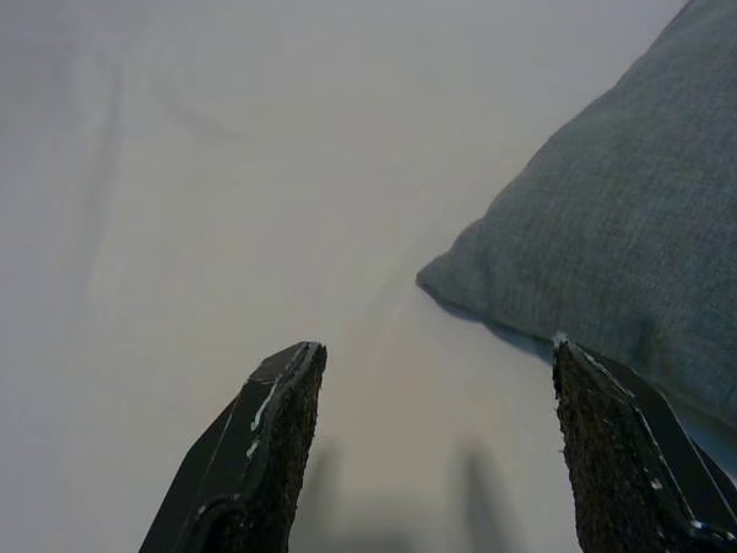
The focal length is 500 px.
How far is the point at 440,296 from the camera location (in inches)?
9.40

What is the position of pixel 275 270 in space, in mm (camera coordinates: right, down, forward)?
(-49, -3, 261)

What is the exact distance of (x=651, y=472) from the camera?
6.9 centimetres

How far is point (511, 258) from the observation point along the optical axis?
20.5cm

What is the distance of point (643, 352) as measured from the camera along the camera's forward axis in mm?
173

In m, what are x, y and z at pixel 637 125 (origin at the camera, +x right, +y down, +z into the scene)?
(0.107, -0.060, 0.198)

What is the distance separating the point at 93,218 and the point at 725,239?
1.021ft

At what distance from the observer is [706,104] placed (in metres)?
0.19

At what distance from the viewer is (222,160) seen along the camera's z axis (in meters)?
0.32

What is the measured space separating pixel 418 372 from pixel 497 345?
1.50 inches

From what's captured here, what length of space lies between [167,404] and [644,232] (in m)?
0.20

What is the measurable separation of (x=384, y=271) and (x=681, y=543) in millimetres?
198

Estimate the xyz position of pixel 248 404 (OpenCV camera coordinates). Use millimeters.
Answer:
(-20, 21, 82)

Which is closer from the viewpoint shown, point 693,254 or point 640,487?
point 640,487

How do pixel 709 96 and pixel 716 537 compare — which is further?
pixel 709 96

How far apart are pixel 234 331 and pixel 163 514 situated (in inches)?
7.10

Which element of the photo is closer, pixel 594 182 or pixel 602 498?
pixel 602 498

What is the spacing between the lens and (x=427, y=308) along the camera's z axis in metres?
0.24

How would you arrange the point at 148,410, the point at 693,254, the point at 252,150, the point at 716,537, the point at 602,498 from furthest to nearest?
the point at 252,150 → the point at 148,410 → the point at 693,254 → the point at 602,498 → the point at 716,537

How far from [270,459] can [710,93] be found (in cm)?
21.0

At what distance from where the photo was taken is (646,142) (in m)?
0.19

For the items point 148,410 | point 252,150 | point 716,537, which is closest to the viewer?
point 716,537

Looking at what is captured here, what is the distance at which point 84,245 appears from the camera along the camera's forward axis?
0.927 ft
